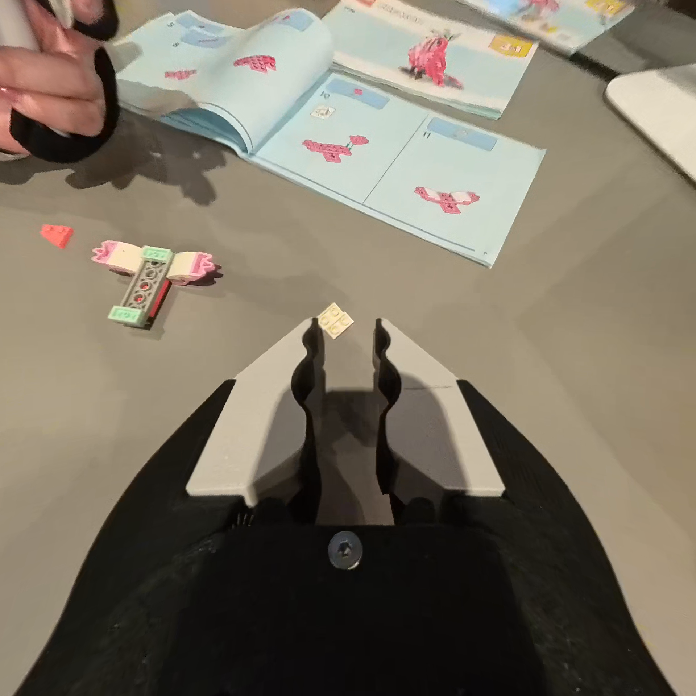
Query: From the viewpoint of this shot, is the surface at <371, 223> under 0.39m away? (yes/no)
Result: yes
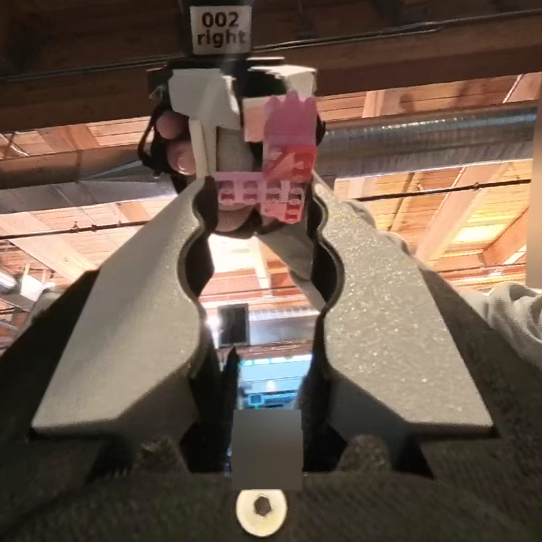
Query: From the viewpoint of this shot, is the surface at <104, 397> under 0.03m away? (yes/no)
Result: no
